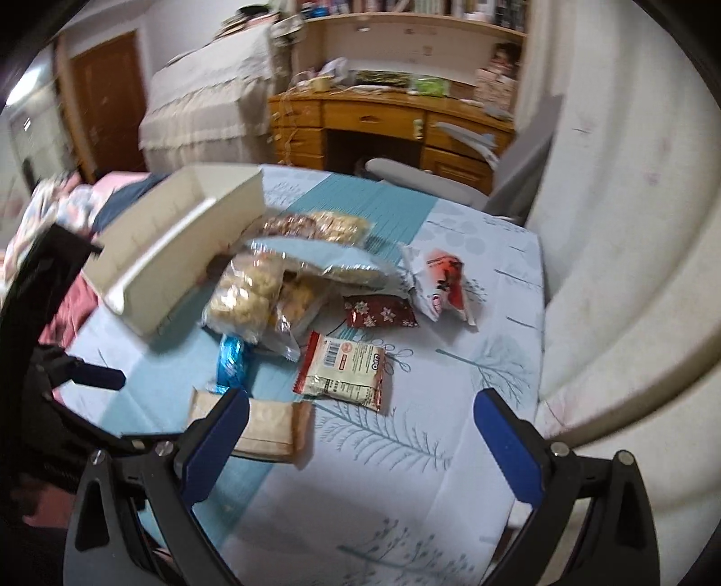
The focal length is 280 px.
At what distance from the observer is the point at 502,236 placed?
42.0 centimetres

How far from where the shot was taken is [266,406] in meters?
0.237

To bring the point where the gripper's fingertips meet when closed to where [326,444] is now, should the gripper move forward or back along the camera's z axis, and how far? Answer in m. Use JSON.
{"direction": "forward", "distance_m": 0.104}

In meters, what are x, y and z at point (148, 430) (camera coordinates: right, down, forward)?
(-0.243, 0.136, 0.220)

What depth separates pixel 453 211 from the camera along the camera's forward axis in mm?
461

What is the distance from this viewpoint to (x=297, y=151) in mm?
1261

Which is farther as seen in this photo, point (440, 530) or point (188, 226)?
point (188, 226)

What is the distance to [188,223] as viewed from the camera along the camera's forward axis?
0.292m

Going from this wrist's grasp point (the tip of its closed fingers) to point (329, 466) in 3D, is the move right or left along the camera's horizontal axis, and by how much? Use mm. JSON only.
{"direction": "left", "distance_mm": 31}

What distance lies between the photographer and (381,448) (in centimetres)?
23.1

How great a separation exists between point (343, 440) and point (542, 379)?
0.756ft

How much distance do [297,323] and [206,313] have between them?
10.9 cm

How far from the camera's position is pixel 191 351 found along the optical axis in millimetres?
286

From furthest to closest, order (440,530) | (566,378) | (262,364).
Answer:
(262,364) → (566,378) → (440,530)

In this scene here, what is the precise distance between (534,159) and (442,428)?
49.4cm

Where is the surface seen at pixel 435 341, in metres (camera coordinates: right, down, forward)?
(0.082, 0.035, 0.300)

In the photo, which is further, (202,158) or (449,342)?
(202,158)

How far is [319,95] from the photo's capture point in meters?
0.978

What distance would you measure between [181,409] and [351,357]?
201 millimetres

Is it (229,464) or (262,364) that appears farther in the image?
(262,364)

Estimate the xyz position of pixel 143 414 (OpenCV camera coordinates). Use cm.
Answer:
(-25.6, 12.2, 23.1)

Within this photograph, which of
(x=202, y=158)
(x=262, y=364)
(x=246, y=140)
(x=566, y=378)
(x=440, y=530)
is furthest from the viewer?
(x=202, y=158)

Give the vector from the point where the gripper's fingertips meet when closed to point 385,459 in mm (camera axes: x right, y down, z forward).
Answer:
(20, 99, 96)

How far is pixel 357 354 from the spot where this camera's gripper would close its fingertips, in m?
0.144

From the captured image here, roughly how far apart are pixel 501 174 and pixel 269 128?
1.302 meters

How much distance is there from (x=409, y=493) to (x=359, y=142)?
170.7cm

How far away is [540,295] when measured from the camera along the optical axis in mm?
343
